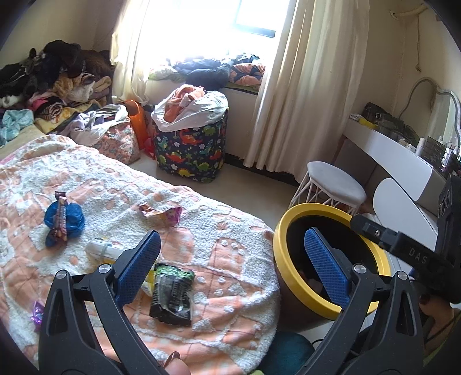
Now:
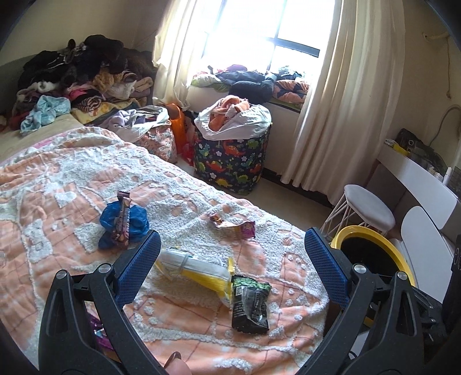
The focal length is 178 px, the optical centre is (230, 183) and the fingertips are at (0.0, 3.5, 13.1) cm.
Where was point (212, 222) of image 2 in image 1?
[141, 211]
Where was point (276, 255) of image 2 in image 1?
[207, 241]
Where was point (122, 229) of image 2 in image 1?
[59, 225]
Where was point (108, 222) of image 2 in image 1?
[50, 221]
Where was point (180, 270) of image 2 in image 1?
[102, 259]
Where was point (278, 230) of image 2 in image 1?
[213, 214]
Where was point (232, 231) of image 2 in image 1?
[158, 219]
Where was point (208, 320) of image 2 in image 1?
[132, 309]
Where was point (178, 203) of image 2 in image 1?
[112, 197]
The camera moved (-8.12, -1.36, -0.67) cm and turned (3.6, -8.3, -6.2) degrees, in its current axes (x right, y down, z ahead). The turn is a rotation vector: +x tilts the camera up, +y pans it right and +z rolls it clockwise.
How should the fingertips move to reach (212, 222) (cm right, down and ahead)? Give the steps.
In image 1: (141, 211)
Lens distortion: too large to triangulate
Estimated depth ≈ 28.1 cm
Right of the camera = (x - centre x) × depth / focal length = (212 - 230) × 28.1 / 178 = -2.8 cm
Down from the camera = (y - centre y) × depth / focal length = (222 - 183) × 28.1 / 178 = 6.2 cm
Offset = (right, down, depth) - fingertips = (-2.8, 6.2, 28.1) - (0.0, 3.5, 13.1) = (-2.8, 2.7, 15.0) cm
Is that point where the fingertips would close? no
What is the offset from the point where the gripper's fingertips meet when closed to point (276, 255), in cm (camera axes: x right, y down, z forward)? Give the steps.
In image 1: (207, 241)
Lens distortion: too large to triangulate
Estimated depth ≈ 26.0 cm
Right of the camera ≈ 7.4 cm
Down from the camera ≈ 11.4 cm
Offset = (right, down, depth) - fingertips = (7.4, 11.4, 26.0) - (0.0, 3.5, 13.1) = (7.4, 7.9, 12.9) cm
Is that point where the fingertips would close? no
